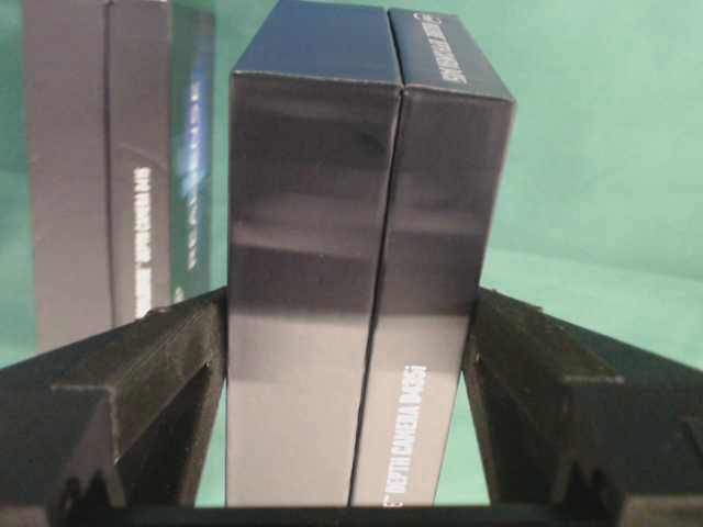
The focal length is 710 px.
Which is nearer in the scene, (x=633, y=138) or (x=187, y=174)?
(x=187, y=174)

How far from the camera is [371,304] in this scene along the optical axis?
0.142 meters

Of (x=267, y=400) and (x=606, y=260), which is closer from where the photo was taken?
(x=267, y=400)

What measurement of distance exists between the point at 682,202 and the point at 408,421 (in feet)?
0.884

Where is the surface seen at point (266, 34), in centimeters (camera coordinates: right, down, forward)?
(-1.6, -4.8, 14.3)

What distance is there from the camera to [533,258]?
1.222 ft

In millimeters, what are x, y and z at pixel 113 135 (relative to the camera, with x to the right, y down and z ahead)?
(-88, -51, 267)

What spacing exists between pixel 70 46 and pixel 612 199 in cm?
26.1

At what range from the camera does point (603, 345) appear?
0.350 feet

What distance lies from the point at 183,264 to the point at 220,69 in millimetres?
103

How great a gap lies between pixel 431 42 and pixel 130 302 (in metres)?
0.178

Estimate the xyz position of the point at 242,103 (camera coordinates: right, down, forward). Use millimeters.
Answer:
(-18, -29, 121)

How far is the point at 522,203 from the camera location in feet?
1.199

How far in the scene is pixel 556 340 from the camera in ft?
0.359

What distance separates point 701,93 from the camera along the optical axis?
0.351m

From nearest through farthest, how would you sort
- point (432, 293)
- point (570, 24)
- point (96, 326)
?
point (432, 293)
point (96, 326)
point (570, 24)

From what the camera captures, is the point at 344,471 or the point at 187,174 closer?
the point at 344,471

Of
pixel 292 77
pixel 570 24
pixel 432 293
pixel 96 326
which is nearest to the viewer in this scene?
pixel 292 77

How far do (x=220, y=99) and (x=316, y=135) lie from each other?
0.242m

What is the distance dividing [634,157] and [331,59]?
27.2 cm

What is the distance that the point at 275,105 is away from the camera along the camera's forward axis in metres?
0.121

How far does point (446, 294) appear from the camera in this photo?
14.2 centimetres

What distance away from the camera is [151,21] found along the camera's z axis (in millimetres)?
256
